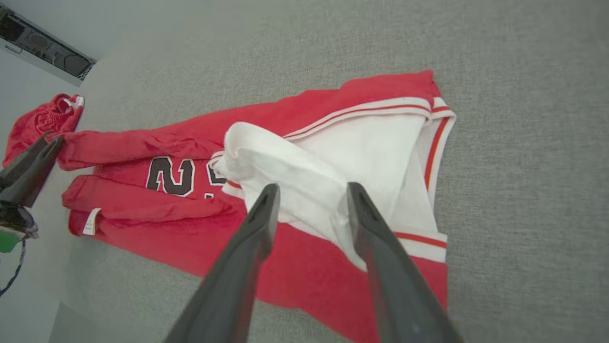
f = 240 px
- Tell me if point 226,327 is beyond 12 cm from the camera. True or false?
- False.
- Tell me if point 48,216 is beyond 60 cm from the camera. True or false?
- False.
- Tell me if point 449,114 is beyond 7.6 cm from the camera. True or false?
- True.
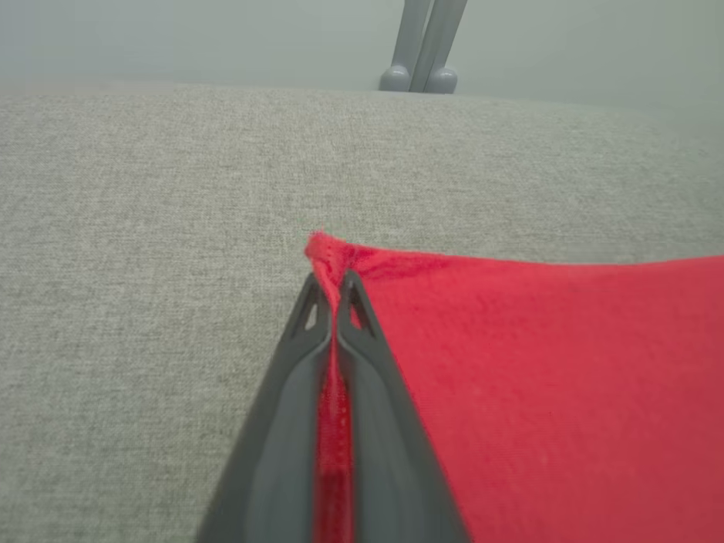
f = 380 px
- Tell me if point 209,337 is beyond 7 cm from the camera. True or false?
- True.
- Tell me if point 127,187 is beyond 23 cm from the camera. True or false?
- False.
- Tell me if point 126,257 is beyond 22 cm from the camera. True or false?
- False.
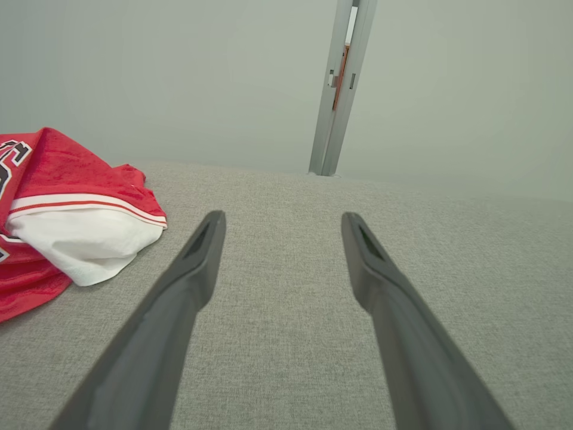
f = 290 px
- Tell me if point 447,125 is beyond 100 cm from the camera. True or false?
- False.
- Tell me if point 382,309 is beyond 10 cm from the camera. True or false?
- False.
- Tell me if point 415,242 is beyond 20 cm from the camera. True or false?
- True.
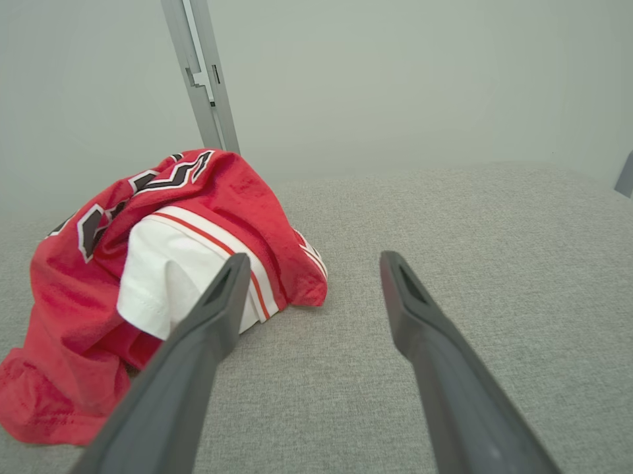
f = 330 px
- Tell me if point 262,243 is beyond 40 cm from the camera. True or false?
- False.
- Tell me if point 349,256 is beyond 16 cm from the camera. True or false?
- True.
- Tell me if point 93,250 is beyond 10 cm from the camera. True or false?
- True.
